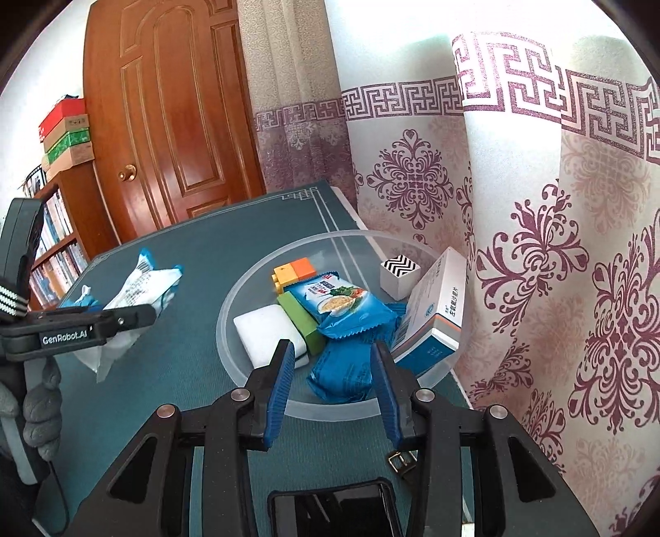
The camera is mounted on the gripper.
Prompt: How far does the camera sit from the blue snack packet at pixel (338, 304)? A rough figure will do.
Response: ~7 inches.

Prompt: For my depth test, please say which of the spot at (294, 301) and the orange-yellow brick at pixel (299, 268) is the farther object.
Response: The orange-yellow brick at pixel (299, 268).

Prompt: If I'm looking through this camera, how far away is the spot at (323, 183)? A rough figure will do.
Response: ~23 inches.

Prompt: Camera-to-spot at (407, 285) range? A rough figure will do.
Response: ~9 inches.

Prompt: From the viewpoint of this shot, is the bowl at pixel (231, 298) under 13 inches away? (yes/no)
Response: Yes.

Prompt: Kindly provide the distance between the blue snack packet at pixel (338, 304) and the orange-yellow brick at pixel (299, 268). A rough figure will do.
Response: ~3 inches.

